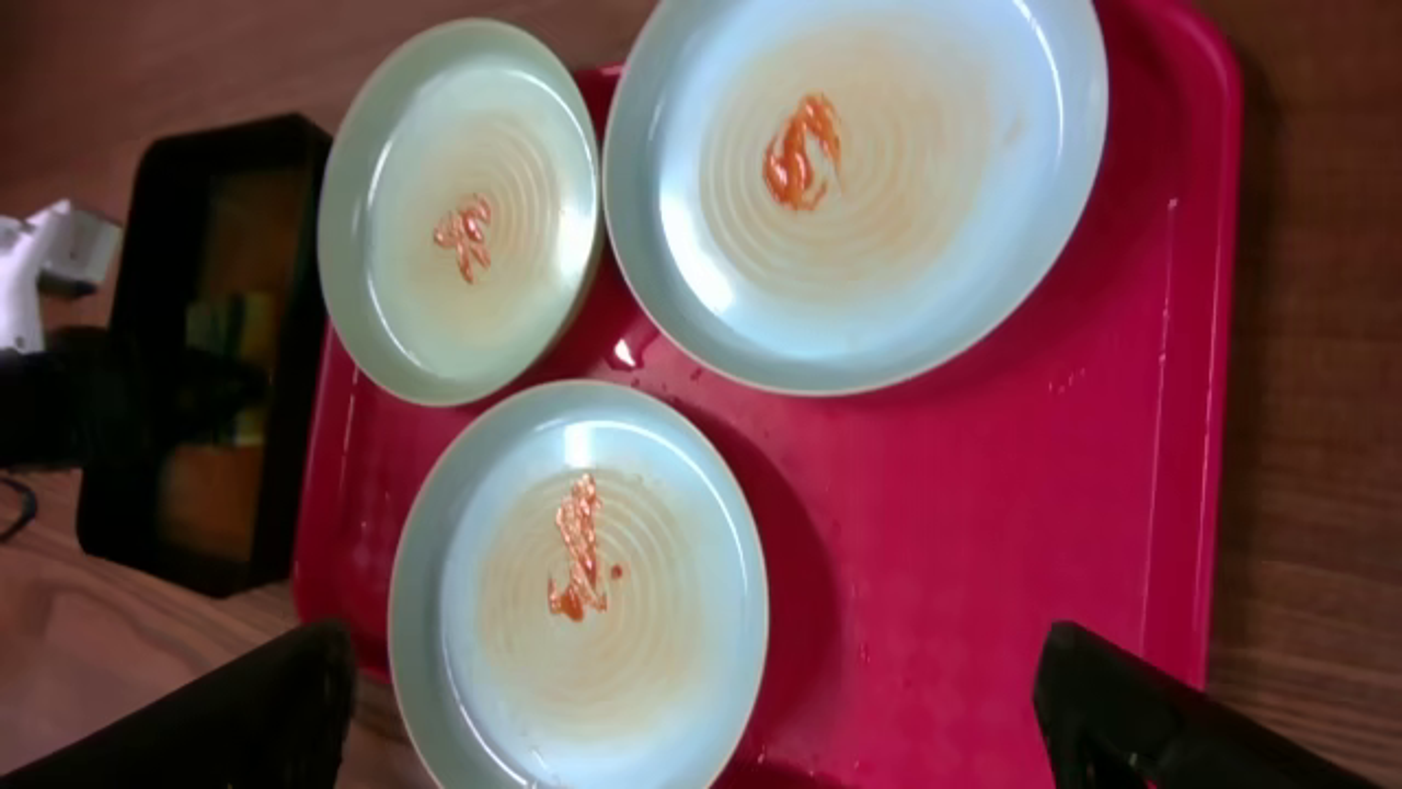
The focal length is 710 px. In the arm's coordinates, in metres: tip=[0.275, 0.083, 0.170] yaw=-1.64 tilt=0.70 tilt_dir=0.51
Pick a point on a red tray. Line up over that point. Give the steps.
Red tray: pixel (1030, 505)
Where the gripper would land: (906, 553)
Offset right in the picture ≈ 0.042 m
Offset up in the picture ≈ 0.018 m
Picture right, in the arm's axes = (cos(yaw), sin(yaw)) = (cos(-1.64), sin(-1.64)) = (-0.069, -0.998)
Picture up, in the arm's axes = (-sin(yaw), cos(yaw)) = (0.998, -0.069)
Move = offset right · picture right + offset up · picture up = 0.042 · (-0.069, -0.998) + 0.018 · (0.998, -0.069) = (0.015, -0.043) m
Target = tip + move = (0.275, 0.083) + (0.015, -0.043) = (0.290, 0.040) m
Distance to move = √(0.015² + (-0.043)²) = 0.046 m
Lined up to begin with (within 0.02 m)? 0.046 ≥ 0.02, so no
